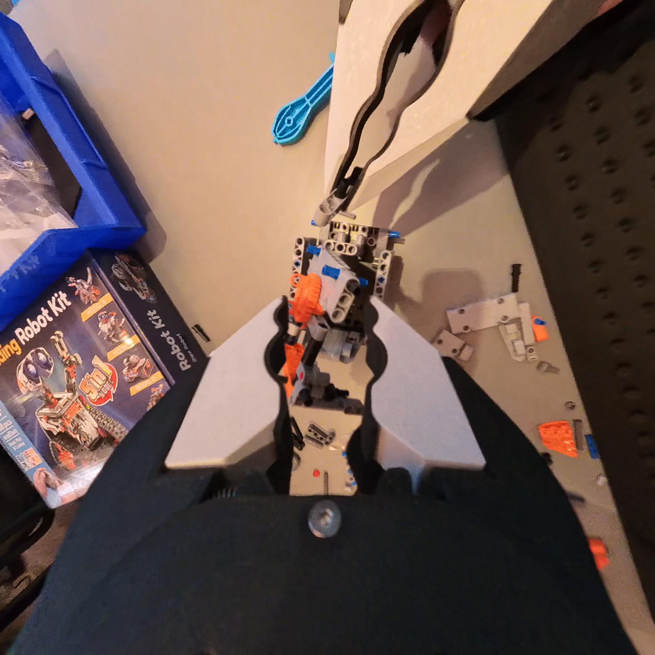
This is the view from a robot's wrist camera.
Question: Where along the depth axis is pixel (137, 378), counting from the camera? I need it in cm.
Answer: 28.4

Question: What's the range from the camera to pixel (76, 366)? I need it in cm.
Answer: 29.9

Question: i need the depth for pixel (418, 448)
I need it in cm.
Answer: 6.4

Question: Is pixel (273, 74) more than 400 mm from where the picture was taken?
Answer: No

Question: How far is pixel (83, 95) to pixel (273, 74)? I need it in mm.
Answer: 210

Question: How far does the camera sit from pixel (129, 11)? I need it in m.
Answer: 0.254

